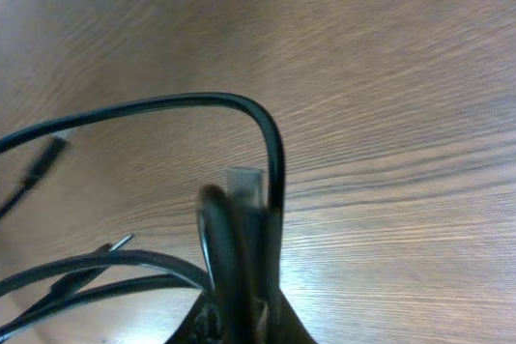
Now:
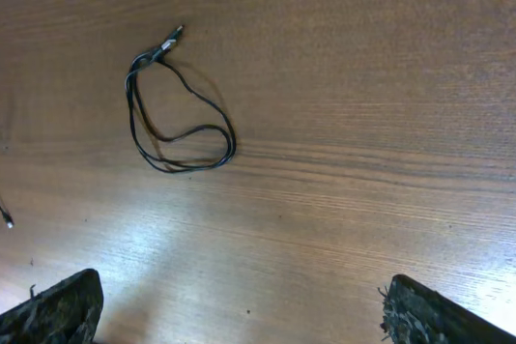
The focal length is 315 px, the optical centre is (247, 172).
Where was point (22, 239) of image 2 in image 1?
[87, 322]
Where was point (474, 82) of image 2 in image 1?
[432, 22]
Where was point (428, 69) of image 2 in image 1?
[354, 31]
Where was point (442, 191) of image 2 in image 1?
[452, 196]
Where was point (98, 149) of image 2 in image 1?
[93, 234]
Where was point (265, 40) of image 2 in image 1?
[161, 76]
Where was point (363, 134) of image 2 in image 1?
[313, 149]
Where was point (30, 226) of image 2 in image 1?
[86, 311]
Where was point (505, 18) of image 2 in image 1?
out of view
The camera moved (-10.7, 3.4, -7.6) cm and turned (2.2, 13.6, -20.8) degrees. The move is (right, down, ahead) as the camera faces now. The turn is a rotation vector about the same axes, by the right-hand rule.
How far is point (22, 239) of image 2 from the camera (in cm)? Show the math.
In image 1: (87, 322)
Lens distortion: small
Corrected for the turn = (87, 322) rotated by (-2.2, -13.6, 20.8) degrees = (-84, 271)
Parallax in x = -84 - 22 = -106 px
Pixels from centre = -84 - 247 = -331 px
Depth = (focal length * move right - pixels from centre * move ahead) / parallax = (315 * (-10.7) - (-331) * (-7.6)) / (-106) = (-3370.5 - 2515.6) / (-106) = -5886.1 / (-106) = 55.5 cm
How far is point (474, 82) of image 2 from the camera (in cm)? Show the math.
In image 1: (432, 22)
Lens distortion: small
Corrected for the turn = (432, 22) rotated by (-2.2, -13.6, 20.8) degrees = (374, 105)
Parallax in x = 374 - 474 = -100 px
Pixels from centre = 374 - 247 = 127 px
Depth = (focal length * move right - pixels from centre * move ahead) / parallax = (315 * (-10.7) - 127 * (-7.6)) / (-100) = (-3370.5 - (-965.2)) / (-100) = -2405.3 / (-100) = 24.1 cm
